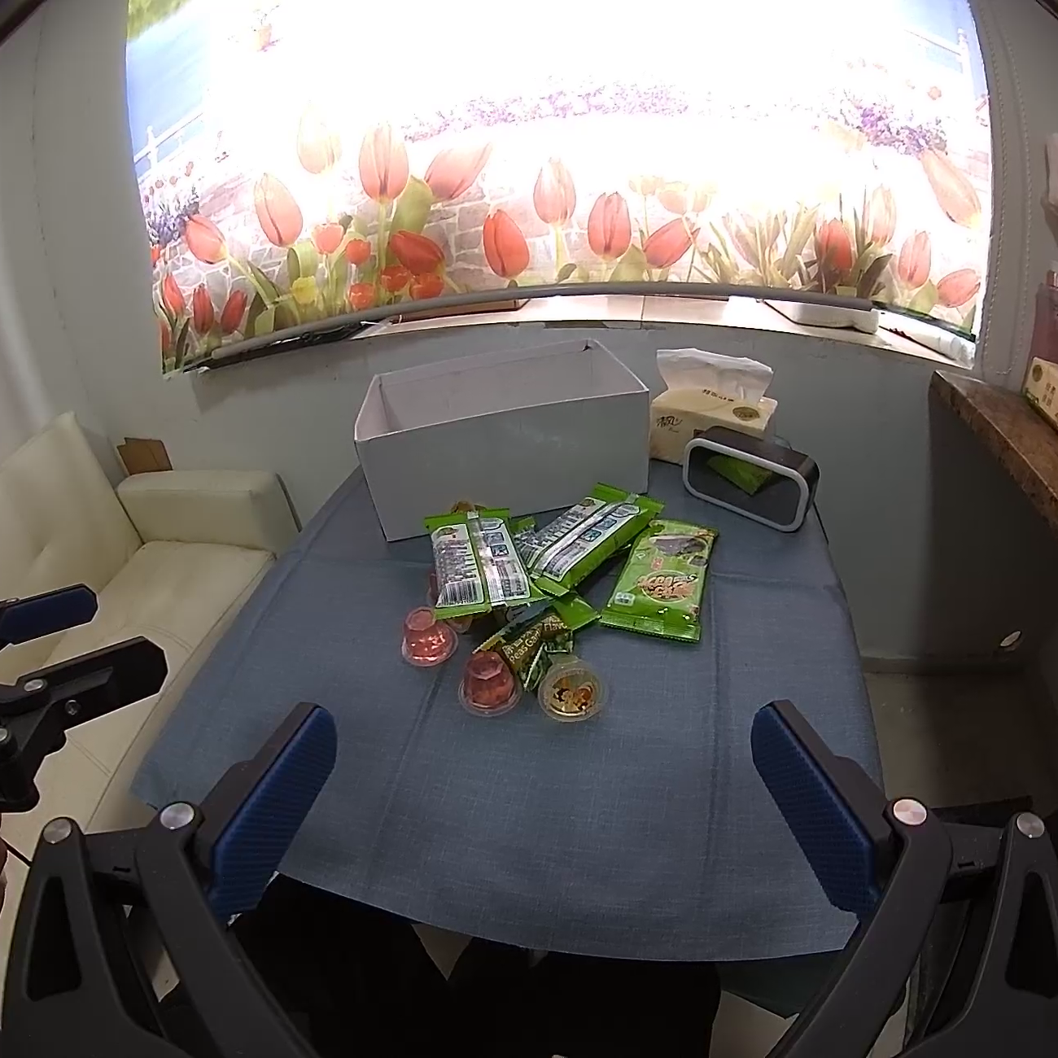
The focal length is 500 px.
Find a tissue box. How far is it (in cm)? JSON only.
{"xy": [681, 413], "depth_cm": 52.6}
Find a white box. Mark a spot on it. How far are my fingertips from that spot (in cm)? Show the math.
Where the fingertips would meet: at (543, 700), depth: about 12.9 cm
White box: at (523, 431), depth: about 46.1 cm
Ahead = object depth - fingertip depth = 46.1 - 12.9 = 33.2 cm
Right of the fingertips: about -1.6 cm
Down from the fingertips: about -16.0 cm
Total distance = sqrt(ahead^2 + right^2 + down^2) = sqrt(33.2^2 + (-1.6)^2 + (-16.0)^2) = 36.9 cm
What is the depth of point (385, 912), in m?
0.242
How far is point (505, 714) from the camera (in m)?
0.344
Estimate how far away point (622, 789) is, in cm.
29.2
